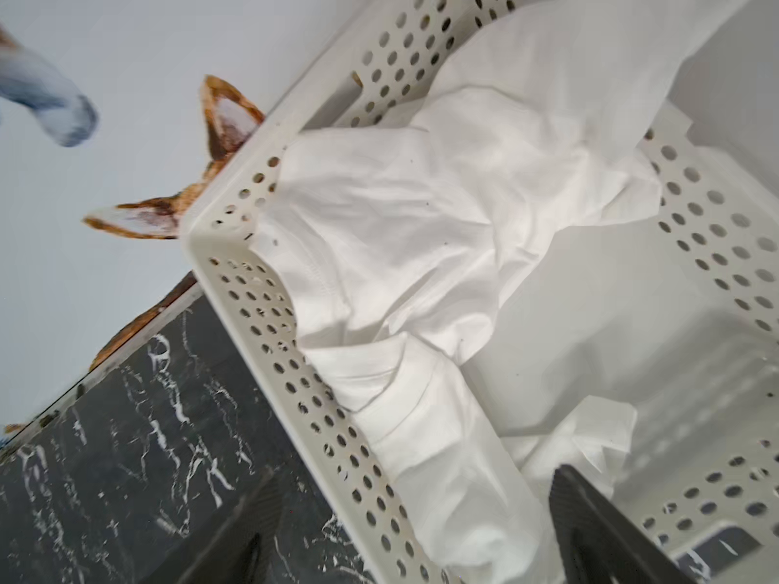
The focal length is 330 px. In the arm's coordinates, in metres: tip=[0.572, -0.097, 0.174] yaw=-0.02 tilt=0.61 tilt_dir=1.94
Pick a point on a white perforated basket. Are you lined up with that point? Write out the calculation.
White perforated basket: pixel (276, 313)
Going straight down, the gripper lands at: (466, 398)
Error right in the image ≈ -0.141 m
Error up in the image ≈ 0.052 m
Image right, in the arm's axes = (cos(yaw), sin(yaw)) = (cos(-0.02), sin(-0.02)) = (1.000, -0.020)
Image up, in the arm's axes = (-sin(yaw), cos(yaw)) = (0.020, 1.000)
Move = error right × image right + error up × image up = -0.141 × (1.000, -0.020) + 0.052 × (0.020, 1.000) = (-0.140, 0.055) m
New position = tip + move = (0.572, -0.097) + (-0.140, 0.055) = (0.432, -0.042) m
Distance to move = √((-0.140)² + 0.055²) = 0.150 m
Lined up (within 0.02 m)? 0.150 ≥ 0.02, so no
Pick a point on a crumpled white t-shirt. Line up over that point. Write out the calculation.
Crumpled white t-shirt: pixel (418, 228)
Going straight down, the gripper lands at: (466, 398)
Error right in the image ≈ -0.029 m
Error up in the image ≈ 0.103 m
Image right, in the arm's axes = (cos(yaw), sin(yaw)) = (cos(-0.02), sin(-0.02)) = (1.000, -0.020)
Image up, in the arm's axes = (-sin(yaw), cos(yaw)) = (0.020, 1.000)
Move = error right × image right + error up × image up = -0.029 × (1.000, -0.020) + 0.103 × (0.020, 1.000) = (-0.027, 0.104) m
New position = tip + move = (0.572, -0.097) + (-0.027, 0.104) = (0.545, 0.007) m
Distance to move = √((-0.027)² + 0.104²) = 0.107 m
Lined up already (within 0.02 m)? 0.107 ≥ 0.02, so no
